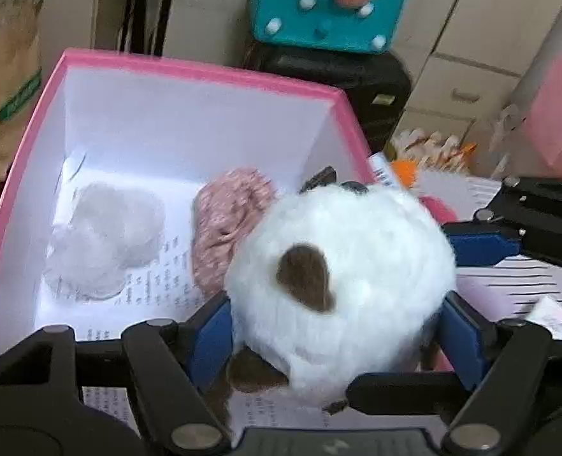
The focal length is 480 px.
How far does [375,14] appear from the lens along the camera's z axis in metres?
0.87

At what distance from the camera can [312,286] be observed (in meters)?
0.13

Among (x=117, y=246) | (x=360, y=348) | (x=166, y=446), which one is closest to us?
(x=166, y=446)

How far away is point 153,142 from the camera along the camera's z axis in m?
0.34

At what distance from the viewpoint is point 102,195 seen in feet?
0.89

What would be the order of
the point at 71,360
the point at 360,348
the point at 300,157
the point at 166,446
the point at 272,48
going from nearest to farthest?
the point at 166,446 < the point at 71,360 < the point at 360,348 < the point at 300,157 < the point at 272,48

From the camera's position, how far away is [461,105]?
4.263 ft

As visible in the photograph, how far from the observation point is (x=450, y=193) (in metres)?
0.48

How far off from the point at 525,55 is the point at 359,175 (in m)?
1.19

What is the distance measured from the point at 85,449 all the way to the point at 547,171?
4.241 feet

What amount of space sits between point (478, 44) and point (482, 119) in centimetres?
26.6

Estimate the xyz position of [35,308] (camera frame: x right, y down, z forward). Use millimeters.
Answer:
(-151, 51, 263)

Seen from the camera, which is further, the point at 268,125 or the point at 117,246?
the point at 268,125

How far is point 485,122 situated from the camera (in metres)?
1.32

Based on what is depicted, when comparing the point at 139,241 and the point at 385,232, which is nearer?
the point at 385,232

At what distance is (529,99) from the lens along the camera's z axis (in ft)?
3.98

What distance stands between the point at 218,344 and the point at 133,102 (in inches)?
9.45

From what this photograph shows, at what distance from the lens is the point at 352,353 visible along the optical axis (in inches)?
5.16

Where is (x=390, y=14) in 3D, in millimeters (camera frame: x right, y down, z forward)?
(214, -428, 871)

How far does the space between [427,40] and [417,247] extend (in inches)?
45.09

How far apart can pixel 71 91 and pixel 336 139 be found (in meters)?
0.19

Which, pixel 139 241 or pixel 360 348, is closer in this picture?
pixel 360 348

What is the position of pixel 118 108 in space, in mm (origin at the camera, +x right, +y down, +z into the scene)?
(-117, -82, 319)
